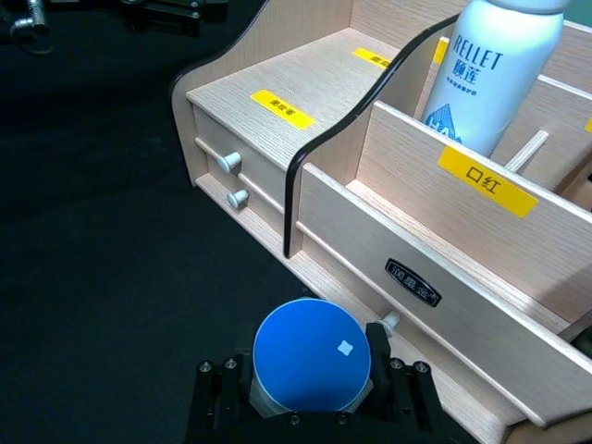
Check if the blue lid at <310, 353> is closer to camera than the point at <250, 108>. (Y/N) Y
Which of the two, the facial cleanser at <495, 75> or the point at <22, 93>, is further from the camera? point at <22, 93>
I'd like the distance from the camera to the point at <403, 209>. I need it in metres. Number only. 0.233
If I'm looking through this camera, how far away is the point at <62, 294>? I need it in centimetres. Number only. 23.6
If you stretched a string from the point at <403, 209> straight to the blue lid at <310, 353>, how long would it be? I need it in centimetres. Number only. 11.6
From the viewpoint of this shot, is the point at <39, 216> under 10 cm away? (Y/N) N
